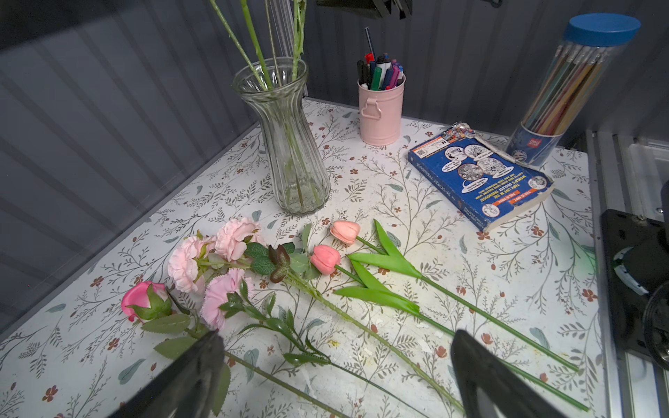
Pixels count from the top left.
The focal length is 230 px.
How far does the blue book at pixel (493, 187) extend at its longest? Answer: 197 millimeters
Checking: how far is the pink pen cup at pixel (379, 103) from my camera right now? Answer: 448 millimeters
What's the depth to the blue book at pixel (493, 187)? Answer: 378 millimeters
